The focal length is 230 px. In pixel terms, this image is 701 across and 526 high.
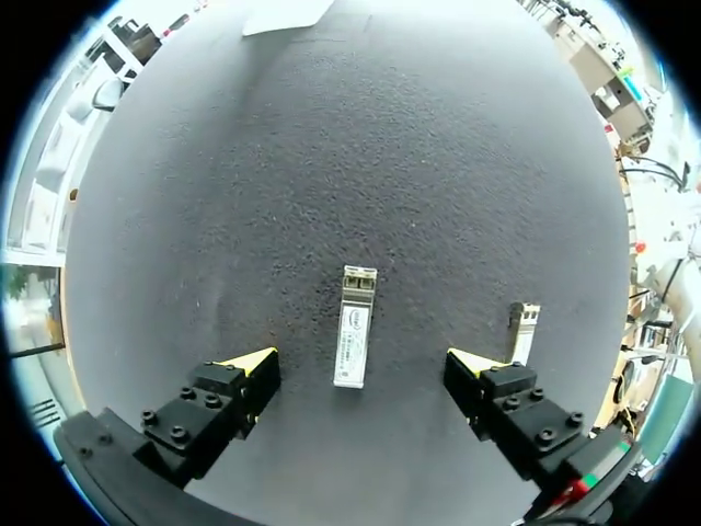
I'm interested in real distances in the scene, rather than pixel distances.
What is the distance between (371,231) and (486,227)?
64 millimetres

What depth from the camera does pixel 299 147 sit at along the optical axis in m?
0.110

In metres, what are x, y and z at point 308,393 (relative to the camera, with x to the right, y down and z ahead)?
(-0.027, 0.063, 0.101)

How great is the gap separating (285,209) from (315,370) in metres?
0.080

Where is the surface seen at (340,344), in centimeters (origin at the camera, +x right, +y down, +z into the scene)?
(-0.9, 3.4, 9.8)

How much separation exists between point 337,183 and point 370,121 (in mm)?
45

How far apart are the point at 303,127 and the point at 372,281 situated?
3.70 inches

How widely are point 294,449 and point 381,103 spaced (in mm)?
211

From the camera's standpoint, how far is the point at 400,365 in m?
0.105

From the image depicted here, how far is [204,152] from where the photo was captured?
0.108 m

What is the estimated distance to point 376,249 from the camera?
0.354 ft

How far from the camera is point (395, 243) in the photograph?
0.109 m

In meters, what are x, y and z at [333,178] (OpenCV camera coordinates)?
(-0.014, -0.045, 0.109)

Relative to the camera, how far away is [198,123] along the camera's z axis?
4.28 inches

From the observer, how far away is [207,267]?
10.4 centimetres

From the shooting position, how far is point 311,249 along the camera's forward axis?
0.107 metres

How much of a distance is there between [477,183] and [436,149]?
0.030 meters

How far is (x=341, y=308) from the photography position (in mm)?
99
